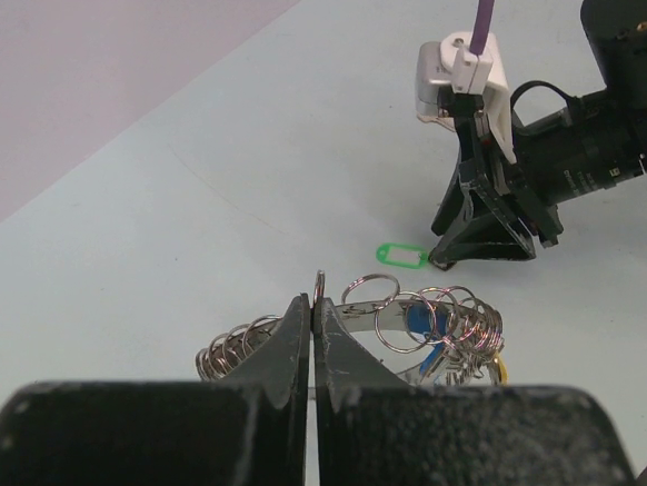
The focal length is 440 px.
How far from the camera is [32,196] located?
2.007 feet

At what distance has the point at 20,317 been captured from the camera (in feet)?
1.632

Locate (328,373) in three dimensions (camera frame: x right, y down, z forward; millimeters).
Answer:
(1, 25, 83)

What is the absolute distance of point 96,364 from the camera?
17.17 inches

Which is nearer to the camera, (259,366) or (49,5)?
(259,366)

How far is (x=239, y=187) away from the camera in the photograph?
0.519 m

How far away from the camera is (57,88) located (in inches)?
22.00

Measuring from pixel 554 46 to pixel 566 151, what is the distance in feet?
1.059

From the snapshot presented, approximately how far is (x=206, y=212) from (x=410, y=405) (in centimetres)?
50.1

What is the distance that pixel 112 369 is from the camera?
42.7 centimetres

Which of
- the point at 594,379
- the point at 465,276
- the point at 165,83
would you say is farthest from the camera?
the point at 165,83

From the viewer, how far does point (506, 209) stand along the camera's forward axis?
0.288 m

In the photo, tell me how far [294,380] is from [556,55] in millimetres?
556

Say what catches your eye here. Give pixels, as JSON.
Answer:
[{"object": "keyring", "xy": [436, 324]}]

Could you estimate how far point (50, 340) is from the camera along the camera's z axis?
46.7 centimetres

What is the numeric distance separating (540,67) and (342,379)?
20.95 inches

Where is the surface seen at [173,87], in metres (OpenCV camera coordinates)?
(-0.227, -0.236, 0.658)

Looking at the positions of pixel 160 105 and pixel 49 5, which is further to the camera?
pixel 160 105
